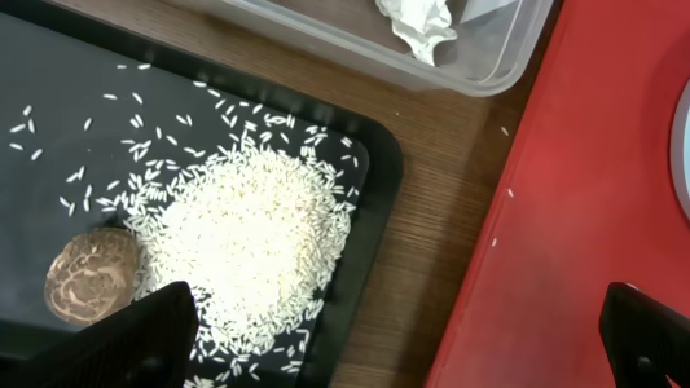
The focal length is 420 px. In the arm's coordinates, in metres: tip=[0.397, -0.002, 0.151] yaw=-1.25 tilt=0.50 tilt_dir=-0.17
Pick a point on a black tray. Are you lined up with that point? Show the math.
Black tray: pixel (17, 340)
Where the gripper would land: (334, 206)
Offset right in the picture ~ -0.159 m
Offset up in the picture ~ -0.065 m
Picture right, in the arm's axes = (cos(yaw), sin(yaw)) = (cos(-1.25), sin(-1.25)) = (0.315, -0.949)
Picture up, in the arm's axes = (-sin(yaw), cos(yaw)) = (0.949, 0.315)
Move = offset right * picture right + offset up * picture up = -0.159 * (0.315, -0.949) + (-0.065) * (0.949, 0.315) = (-0.112, 0.130) m
Target = tip + move = (0.397, -0.002) + (-0.112, 0.130) = (0.285, 0.128) m
Length of the move = sqrt((-0.112)**2 + 0.130**2) = 0.172 m
Lined up (within 0.02 m)? 0.172 >= 0.02, so no
